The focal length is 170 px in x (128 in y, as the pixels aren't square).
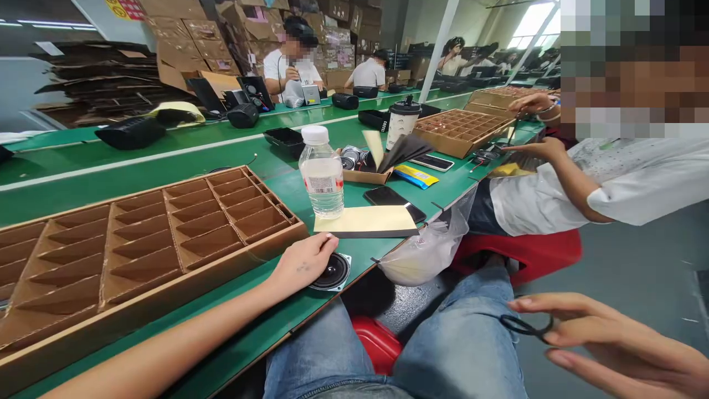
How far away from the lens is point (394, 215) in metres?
0.357

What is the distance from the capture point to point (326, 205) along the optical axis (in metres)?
0.310

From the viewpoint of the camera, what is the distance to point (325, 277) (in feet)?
0.828

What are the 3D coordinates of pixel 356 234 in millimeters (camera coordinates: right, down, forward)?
(5, 95, 352)

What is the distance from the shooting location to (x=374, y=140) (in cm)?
43.1

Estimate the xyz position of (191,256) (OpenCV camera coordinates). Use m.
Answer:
(-0.241, 0.112, 0.256)

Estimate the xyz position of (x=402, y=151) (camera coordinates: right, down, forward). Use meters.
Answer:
(0.118, -0.156, 0.419)

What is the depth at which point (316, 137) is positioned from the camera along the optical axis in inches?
8.34

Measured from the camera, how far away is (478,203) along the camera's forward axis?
65.8cm

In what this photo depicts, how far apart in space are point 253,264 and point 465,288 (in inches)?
30.52

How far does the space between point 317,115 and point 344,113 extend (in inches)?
8.83

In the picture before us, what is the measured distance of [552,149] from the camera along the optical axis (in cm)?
47.5

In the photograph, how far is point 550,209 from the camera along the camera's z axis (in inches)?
21.13

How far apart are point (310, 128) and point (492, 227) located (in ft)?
2.467

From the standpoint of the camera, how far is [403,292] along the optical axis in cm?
87.2

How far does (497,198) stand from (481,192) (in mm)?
61
